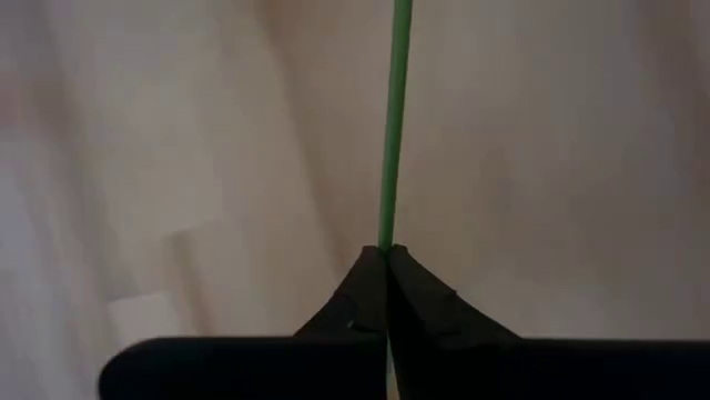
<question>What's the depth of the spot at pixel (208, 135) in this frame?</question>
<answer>16.5 cm</answer>
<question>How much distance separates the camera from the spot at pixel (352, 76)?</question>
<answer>14.4 cm</answer>
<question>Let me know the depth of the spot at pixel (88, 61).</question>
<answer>17.7 cm</answer>
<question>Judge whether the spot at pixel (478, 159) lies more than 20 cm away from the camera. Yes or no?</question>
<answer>no</answer>
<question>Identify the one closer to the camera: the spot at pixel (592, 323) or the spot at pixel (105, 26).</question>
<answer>the spot at pixel (592, 323)</answer>
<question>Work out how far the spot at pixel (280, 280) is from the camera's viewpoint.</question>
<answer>16.5 cm</answer>
